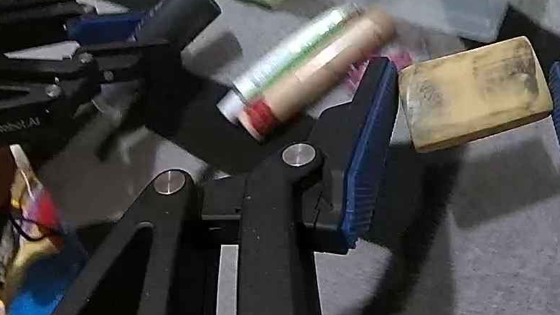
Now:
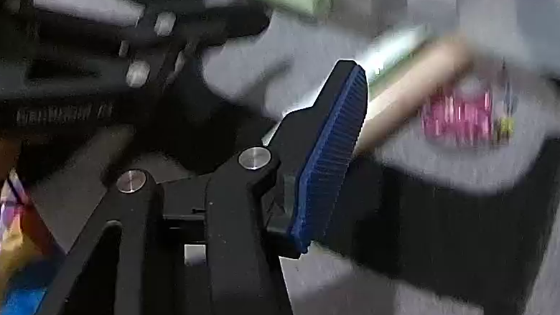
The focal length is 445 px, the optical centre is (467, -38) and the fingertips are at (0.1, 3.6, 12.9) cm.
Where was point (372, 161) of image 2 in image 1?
[304, 122]
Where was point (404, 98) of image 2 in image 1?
[330, 66]
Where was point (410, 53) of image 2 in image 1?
[340, 27]
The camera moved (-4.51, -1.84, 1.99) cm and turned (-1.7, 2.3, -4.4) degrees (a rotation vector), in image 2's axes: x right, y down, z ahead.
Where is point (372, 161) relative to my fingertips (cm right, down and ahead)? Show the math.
In image 1: (304, 122)
Lens distortion: too large to triangulate
Depth by eye: about 15.3 cm
Right of the camera: about -3.6 cm
Down from the camera: about 7.5 cm
From the fingertips = (right, down, depth) - fingertips = (-3.6, 7.5, 15.3) - (0.1, 3.6, 12.9) = (-3.7, 3.9, 2.4) cm
Would closing now pinch that exact spot? no
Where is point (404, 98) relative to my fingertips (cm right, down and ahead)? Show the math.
In image 1: (330, 66)
Lens distortion: small
Without the rotation = (330, 66) rotated by (1.7, -2.3, 4.4) degrees = (304, 42)
Shift in x = 304 - 404 = -100 px
Pixels from centre = 304 - 467 = -163 px
Depth = (focal length * move right - pixels from centre * move ahead) / shift = (445 * (-4.51) - (-163) * 1.99) / (-100) = (-2006.95 - (-324.37)) / (-100) = -1682.58 / (-100) = 16.8 cm
Right of the camera: about -2.5 cm
Down from the camera: about 5.4 cm
From the fingertips = (right, down, depth) - fingertips = (-2.5, 5.4, 16.8) - (0.1, 3.6, 12.9) = (-2.6, 1.8, 3.9) cm
Would closing now pinch that exact spot? no
